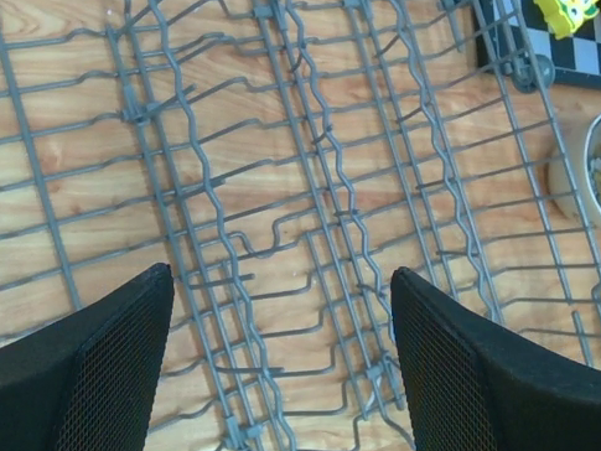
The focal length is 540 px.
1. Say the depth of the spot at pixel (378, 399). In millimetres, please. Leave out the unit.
426
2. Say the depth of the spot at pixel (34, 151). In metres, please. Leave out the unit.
0.327
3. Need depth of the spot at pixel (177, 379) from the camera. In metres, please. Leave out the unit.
0.358
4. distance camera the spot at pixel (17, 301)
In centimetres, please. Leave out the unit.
31.9
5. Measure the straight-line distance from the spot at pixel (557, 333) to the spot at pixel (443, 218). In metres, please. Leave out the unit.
0.153
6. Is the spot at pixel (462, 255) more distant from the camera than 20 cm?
Yes
